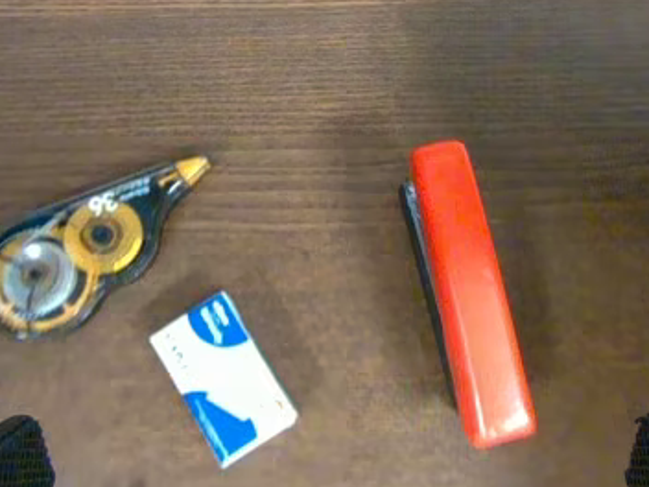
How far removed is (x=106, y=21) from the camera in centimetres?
26.5

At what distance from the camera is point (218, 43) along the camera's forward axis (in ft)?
0.861

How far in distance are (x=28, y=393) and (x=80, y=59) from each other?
13.9 centimetres

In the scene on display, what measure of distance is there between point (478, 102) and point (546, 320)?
9.6 centimetres

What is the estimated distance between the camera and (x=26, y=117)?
0.253 meters

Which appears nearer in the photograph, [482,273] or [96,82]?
[482,273]

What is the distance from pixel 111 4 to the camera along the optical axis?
0.268 m

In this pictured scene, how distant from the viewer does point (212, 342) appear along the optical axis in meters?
0.213

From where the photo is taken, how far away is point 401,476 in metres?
0.216

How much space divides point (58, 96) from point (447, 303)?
0.600 feet

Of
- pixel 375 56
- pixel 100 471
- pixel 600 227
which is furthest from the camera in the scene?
pixel 375 56

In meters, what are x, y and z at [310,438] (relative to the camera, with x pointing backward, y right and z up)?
(-0.220, -0.005, -0.071)

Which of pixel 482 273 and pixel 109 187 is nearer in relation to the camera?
pixel 482 273

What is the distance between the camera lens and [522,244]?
23.9 cm

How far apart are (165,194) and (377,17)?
0.123 meters

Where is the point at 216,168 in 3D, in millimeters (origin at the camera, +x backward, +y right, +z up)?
(-247, -44, 31)

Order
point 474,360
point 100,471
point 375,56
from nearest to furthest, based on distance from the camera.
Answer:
point 474,360, point 100,471, point 375,56

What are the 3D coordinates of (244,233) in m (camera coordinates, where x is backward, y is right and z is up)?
(-0.240, -0.032, 0.004)

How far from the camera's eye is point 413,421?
22.1 cm

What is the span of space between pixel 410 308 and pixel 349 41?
4.75 inches

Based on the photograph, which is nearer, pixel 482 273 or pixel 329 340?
pixel 482 273

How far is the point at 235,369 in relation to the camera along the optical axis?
0.688 ft

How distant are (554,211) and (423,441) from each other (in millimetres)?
106
